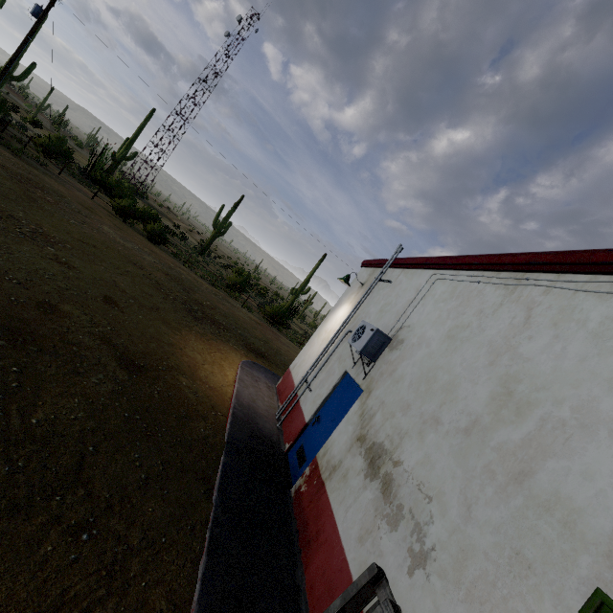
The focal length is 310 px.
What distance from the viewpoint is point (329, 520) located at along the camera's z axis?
412 cm

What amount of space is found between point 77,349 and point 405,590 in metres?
5.52

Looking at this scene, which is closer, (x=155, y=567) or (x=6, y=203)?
(x=155, y=567)

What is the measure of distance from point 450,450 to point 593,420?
128 cm

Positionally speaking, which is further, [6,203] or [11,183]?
[11,183]

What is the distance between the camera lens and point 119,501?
128 inches

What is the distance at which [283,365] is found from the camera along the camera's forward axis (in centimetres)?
1330

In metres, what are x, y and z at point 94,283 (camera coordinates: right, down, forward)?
(-5.46, -0.58, 7.89)

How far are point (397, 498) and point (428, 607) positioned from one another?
0.96m

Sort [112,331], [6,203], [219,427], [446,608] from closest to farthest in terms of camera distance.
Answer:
1. [446,608]
2. [219,427]
3. [112,331]
4. [6,203]

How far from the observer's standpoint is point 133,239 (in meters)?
17.7

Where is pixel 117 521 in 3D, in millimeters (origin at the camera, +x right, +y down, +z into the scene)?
(-1893, 2151, 3066)

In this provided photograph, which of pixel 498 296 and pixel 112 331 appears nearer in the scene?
pixel 498 296

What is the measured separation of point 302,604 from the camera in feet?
11.7

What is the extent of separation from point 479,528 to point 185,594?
2750 mm

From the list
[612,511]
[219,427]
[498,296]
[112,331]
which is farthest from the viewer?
[112,331]

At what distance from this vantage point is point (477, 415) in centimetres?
322

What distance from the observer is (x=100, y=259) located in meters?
9.85

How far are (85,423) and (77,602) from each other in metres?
1.98

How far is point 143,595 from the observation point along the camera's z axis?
2.68 meters

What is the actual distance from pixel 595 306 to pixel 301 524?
15.1 ft

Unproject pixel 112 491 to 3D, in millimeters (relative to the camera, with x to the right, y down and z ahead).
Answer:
(-2088, 1995, 3299)

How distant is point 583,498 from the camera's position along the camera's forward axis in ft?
7.00
